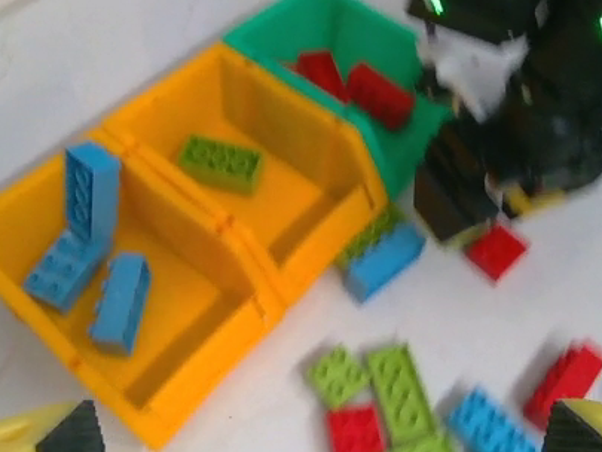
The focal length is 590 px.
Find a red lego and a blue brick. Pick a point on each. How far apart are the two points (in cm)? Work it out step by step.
Red lego: pixel (574, 373), depth ≈ 38.5 cm
Blue brick: pixel (485, 428), depth ≈ 37.0 cm
Offset in the image plane ≈ 7.1 cm
Depth offset = 38.5 - 37.0 = 1.5 cm
Distance = sqrt(offset in the image plane^2 + depth offset^2) = sqrt(7.1^2 + 1.5^2) = 7.3 cm
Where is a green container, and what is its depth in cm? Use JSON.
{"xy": [314, 20], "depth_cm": 53.0}
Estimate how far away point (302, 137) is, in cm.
45.3
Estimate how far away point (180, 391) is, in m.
0.348
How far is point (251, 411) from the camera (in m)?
0.385
